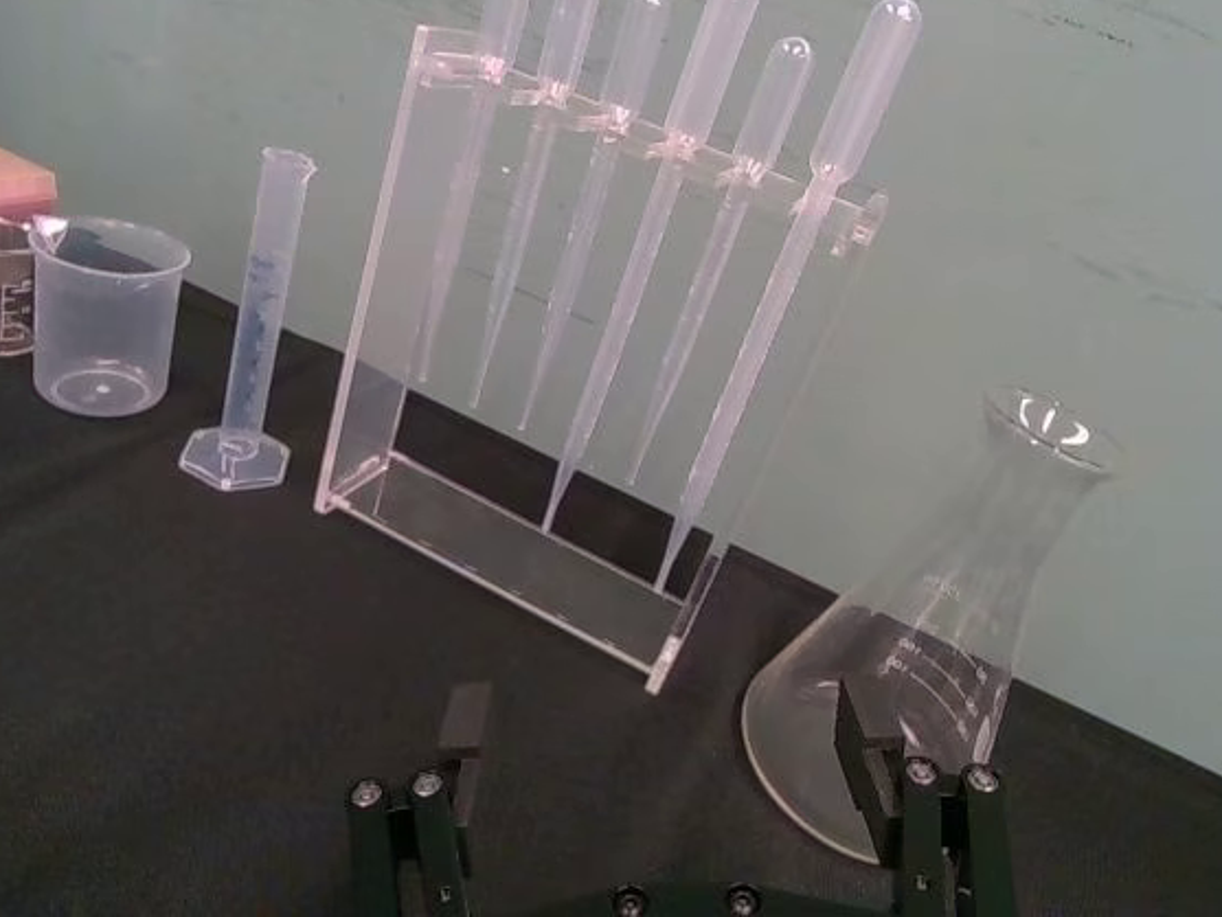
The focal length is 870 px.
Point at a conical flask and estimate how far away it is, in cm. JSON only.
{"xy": [922, 632], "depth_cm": 25.1}
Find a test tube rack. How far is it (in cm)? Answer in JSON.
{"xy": [639, 527], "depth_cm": 40.3}
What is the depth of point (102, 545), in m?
0.297
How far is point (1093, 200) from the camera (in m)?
0.540
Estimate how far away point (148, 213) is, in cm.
81.4
